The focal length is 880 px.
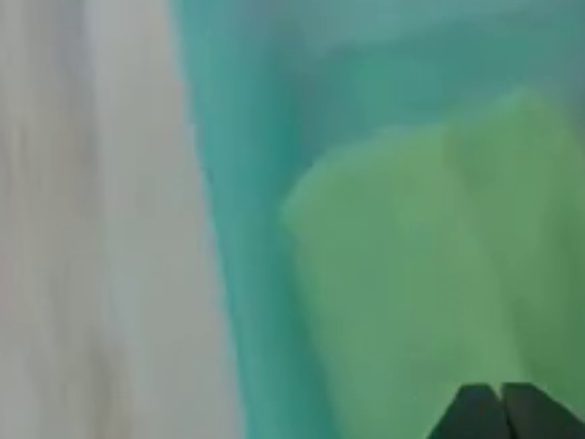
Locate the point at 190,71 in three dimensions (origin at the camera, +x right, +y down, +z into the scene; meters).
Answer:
(-0.031, -0.047, 0.287)

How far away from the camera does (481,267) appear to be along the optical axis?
0.656ft

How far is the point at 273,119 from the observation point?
27.5 centimetres

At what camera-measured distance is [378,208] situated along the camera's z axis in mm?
208

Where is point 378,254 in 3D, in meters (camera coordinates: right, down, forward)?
(0.021, 0.008, 0.205)

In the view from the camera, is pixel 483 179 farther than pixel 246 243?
No

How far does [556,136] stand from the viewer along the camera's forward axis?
217 millimetres

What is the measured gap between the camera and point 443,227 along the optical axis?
204 mm

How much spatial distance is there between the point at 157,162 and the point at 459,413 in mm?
204

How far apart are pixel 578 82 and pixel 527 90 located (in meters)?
0.015

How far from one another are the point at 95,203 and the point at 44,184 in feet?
0.064

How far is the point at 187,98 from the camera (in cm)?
28.5

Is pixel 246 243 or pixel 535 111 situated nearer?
pixel 535 111

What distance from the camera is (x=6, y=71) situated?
30.6cm

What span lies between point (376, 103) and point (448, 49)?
2.7 centimetres

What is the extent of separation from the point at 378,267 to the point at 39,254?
131 millimetres

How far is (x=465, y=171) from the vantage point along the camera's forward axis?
209 millimetres

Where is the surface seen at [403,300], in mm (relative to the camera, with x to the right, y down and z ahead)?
(26, 19, 201)

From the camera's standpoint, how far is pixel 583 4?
25.5 centimetres
